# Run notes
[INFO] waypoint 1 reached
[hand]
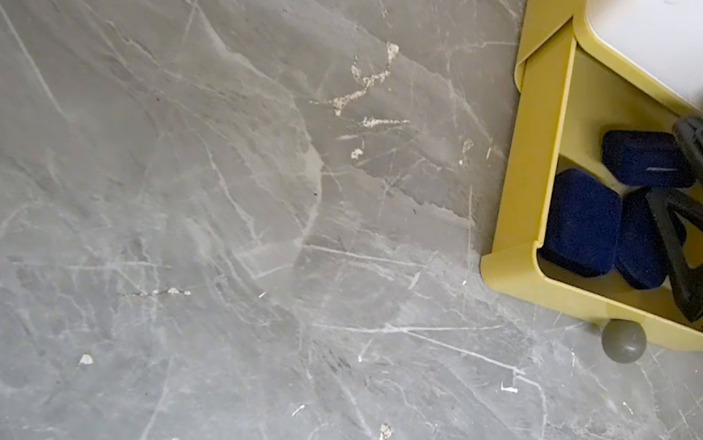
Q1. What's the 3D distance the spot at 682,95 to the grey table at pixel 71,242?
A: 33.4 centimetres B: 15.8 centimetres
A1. A

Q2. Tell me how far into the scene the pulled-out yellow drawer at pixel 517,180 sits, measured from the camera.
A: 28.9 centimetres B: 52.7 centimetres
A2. A

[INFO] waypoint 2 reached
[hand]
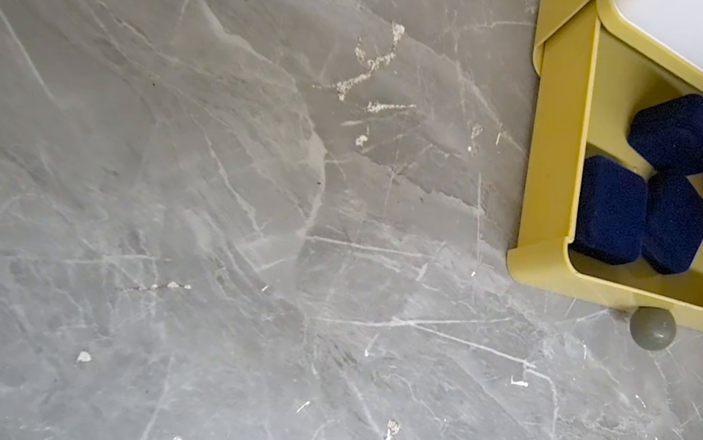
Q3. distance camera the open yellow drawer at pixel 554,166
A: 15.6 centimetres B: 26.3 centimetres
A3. B

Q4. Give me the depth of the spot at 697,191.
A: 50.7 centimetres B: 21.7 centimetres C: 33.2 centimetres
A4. C

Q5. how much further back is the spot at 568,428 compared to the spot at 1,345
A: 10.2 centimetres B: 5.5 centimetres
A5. B

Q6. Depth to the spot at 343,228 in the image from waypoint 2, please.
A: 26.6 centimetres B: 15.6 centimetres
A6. A

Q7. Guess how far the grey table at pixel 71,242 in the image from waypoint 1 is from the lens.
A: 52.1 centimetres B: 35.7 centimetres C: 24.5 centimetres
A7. C

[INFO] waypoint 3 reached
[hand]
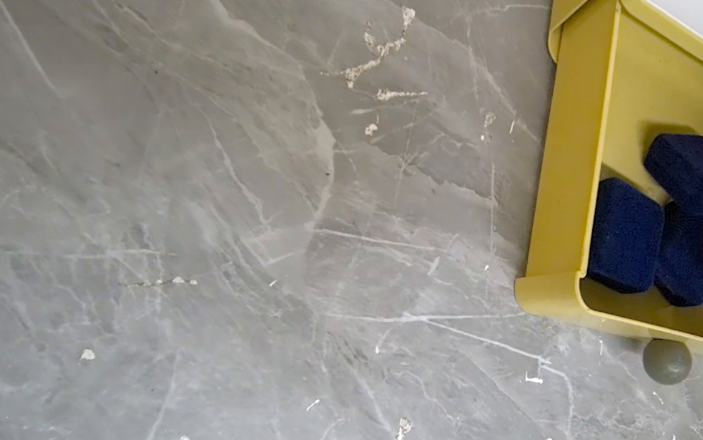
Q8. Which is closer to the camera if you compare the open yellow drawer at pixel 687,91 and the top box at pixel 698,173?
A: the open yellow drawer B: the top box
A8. B

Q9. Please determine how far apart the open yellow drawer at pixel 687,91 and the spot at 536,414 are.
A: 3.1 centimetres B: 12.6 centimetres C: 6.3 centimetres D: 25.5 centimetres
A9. D

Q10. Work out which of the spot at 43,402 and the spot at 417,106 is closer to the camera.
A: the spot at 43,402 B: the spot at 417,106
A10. A

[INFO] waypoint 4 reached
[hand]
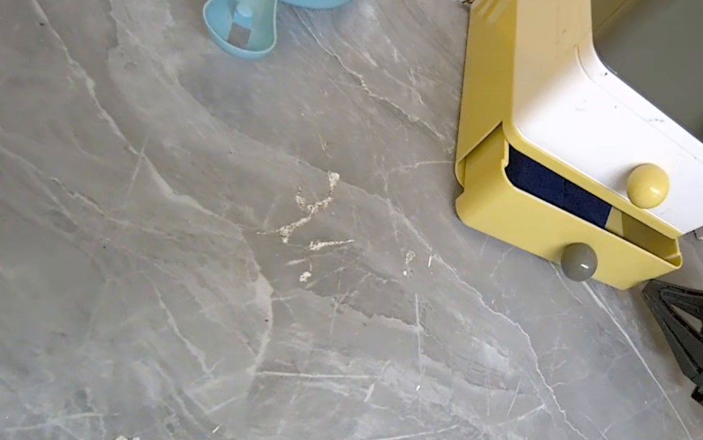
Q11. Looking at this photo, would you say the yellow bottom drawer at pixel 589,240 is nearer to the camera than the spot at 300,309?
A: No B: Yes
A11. A

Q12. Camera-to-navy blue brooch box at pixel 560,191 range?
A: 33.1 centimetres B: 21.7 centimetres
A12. A

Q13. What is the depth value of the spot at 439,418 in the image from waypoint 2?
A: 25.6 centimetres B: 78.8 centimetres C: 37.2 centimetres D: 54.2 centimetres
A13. A

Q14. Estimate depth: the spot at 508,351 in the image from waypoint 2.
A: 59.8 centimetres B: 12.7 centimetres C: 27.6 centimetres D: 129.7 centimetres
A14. C

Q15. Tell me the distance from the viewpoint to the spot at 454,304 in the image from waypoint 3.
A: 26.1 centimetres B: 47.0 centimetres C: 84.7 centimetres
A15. A

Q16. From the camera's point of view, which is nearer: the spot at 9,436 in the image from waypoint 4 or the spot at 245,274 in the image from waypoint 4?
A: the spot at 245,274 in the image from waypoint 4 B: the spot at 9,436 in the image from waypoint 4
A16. B

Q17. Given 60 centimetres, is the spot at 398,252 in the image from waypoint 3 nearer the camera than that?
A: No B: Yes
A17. B

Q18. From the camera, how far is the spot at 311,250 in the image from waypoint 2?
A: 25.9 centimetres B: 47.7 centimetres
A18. A

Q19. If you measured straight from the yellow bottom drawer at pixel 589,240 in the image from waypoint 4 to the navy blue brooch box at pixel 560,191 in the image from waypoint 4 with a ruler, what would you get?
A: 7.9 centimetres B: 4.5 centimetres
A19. B

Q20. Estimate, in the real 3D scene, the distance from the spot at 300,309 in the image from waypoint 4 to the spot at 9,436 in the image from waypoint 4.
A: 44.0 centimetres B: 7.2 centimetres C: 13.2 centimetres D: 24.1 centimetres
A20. C

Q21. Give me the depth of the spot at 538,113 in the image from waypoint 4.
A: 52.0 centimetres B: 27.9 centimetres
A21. B

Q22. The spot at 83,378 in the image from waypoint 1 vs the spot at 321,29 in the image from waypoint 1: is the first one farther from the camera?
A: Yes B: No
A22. B

